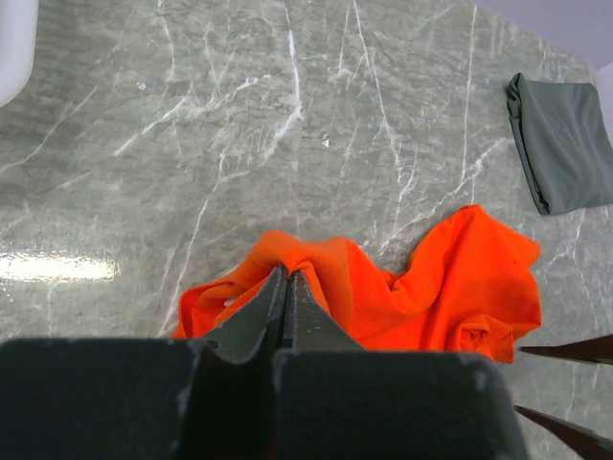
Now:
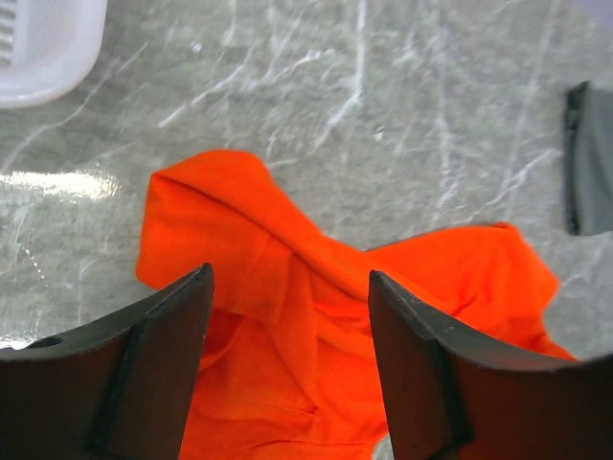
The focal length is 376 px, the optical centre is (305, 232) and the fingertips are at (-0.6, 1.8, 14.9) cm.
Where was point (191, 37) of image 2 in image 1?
[136, 79]
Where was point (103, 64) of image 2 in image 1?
[58, 108]
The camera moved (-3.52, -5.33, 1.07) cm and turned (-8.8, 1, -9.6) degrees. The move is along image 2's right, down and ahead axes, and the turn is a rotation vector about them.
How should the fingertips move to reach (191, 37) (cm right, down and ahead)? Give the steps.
Same point in image 1: (136, 79)
Lens distortion: small
With the camera's turn undone = (136, 79) rotated by (8.8, -1, 9.6) degrees = (149, -25)
Shift in y = -25 - 37 = -62 px
Pixels from centre = -25 - 232 = -257 px
Depth = (focal length * move down - pixels from centre * move ahead) / shift = (376 * (-5.33) - (-257) * 1.07) / (-62) = (-2004.08 - (-274.99)) / (-62) = -1729.09 / (-62) = 27.9 cm
Right of the camera ~ -8.6 cm
Down from the camera ~ -14.6 cm
From the fingertips = (right, down, depth) - fingertips = (-8.6, -14.6, 27.9) - (-0.6, 1.8, 14.9) = (-8.0, -16.4, 13.0) cm
Between the fingers? no
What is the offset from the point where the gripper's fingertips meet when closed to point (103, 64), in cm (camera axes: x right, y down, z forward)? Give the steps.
Same point in image 1: (58, 108)
Lens distortion: small
With the camera's turn undone = (58, 108) rotated by (8.8, -1, 9.6) degrees = (61, -7)
Shift in y = -7 - 64 = -71 px
Pixels from centre = -7 - 232 = -239 px
Depth = (focal length * move down - pixels from centre * move ahead) / shift = (376 * (-5.33) - (-239) * 1.07) / (-71) = (-2004.08 - (-255.73)) / (-71) = -1748.35 / (-71) = 24.6 cm
Right of the camera ~ -13.4 cm
Down from the camera ~ -11.1 cm
From the fingertips = (right, down, depth) - fingertips = (-13.4, -11.1, 24.6) - (-0.6, 1.8, 14.9) = (-12.8, -12.9, 9.7) cm
Between the fingers? no
